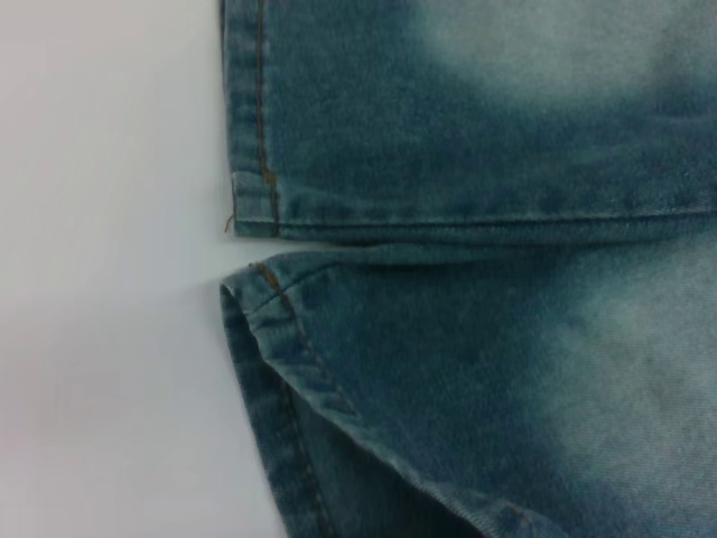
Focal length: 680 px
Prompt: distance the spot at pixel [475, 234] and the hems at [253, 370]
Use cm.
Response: 10

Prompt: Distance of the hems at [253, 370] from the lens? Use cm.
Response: 26

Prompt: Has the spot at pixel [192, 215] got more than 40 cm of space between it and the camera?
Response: no

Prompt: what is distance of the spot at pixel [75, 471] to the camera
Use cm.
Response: 25

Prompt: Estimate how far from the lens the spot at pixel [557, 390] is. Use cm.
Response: 25

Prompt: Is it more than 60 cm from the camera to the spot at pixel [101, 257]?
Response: no

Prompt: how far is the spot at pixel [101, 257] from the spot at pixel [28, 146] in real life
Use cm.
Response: 6

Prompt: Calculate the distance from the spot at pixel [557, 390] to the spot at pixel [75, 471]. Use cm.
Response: 18

